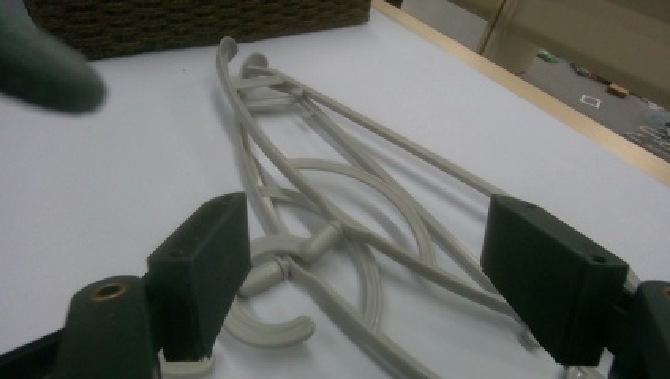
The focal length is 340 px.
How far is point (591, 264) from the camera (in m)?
0.07
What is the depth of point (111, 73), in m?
0.33
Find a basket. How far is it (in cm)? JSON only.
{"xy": [109, 27], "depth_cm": 32.9}
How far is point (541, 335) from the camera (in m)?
0.08
